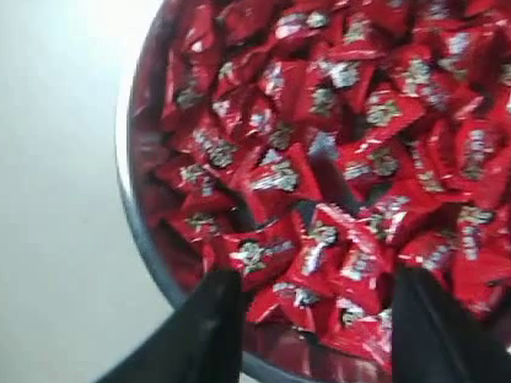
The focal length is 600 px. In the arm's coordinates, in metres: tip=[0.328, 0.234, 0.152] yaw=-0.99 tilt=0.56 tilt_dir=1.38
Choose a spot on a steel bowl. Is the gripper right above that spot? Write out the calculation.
Steel bowl: at (313, 373)
Where the gripper would land: (456, 235)
Error right in the picture ~ -0.059 m
Error up in the picture ~ -0.062 m
Picture right, in the arm's axes = (cos(yaw), sin(yaw)) = (cos(-0.99), sin(-0.99)) = (0.549, -0.836)
Picture up, in the arm's axes = (-sin(yaw), cos(yaw)) = (0.836, 0.549)
Move = error right * picture right + error up * picture up = -0.059 * (0.549, -0.836) + (-0.062) * (0.836, 0.549) = (-0.084, 0.015) m
Goal = tip + move = (0.328, 0.234) + (-0.084, 0.015) = (0.244, 0.249) m
Length of the move = sqrt((-0.084)**2 + 0.015**2) = 0.085 m
Lined up (within 0.02 m)? 0.085 >= 0.02, so no
